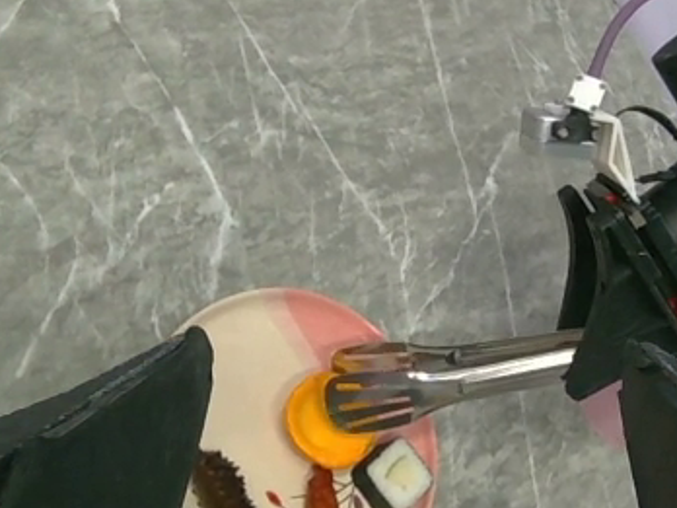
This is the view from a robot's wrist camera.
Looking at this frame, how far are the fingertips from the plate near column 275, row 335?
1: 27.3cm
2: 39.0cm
2: 39.0cm
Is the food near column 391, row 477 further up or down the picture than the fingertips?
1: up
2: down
2: down
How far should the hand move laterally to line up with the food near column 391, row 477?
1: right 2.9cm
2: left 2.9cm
2: left 2.9cm
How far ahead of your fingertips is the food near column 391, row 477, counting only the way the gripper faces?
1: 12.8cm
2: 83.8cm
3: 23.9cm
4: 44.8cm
1: 12.8cm
